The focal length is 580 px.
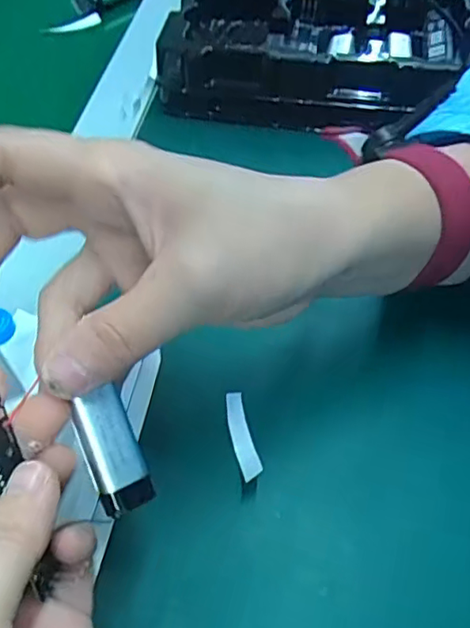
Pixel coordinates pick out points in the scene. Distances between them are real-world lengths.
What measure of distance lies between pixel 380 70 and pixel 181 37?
122mm

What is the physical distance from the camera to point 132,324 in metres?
0.17

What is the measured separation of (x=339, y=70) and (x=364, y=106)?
27mm

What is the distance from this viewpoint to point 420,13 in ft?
1.30

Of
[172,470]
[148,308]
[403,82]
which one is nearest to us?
[148,308]

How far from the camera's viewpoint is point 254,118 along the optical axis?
0.38m

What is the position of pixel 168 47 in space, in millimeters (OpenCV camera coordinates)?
(-41, -163, 363)

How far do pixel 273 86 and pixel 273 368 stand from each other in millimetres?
187

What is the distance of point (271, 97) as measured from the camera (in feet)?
1.21

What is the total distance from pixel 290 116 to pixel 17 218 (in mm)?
229

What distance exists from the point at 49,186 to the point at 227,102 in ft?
0.73

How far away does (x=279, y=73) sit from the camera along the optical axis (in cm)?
35.6

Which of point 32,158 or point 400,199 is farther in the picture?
point 400,199

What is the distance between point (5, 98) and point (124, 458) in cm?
109.5

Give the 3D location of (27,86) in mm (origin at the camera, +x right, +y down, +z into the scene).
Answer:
(-391, -425, 1102)

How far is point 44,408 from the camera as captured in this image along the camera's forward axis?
172mm

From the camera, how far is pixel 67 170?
176 millimetres

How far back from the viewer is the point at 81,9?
49.3 centimetres

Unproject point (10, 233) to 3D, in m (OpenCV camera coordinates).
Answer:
(-0.077, -0.027, 0.198)

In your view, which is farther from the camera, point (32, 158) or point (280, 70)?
point (280, 70)

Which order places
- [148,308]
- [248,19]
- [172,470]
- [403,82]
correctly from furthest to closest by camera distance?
[248,19], [403,82], [172,470], [148,308]

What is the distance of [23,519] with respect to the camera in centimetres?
14.8
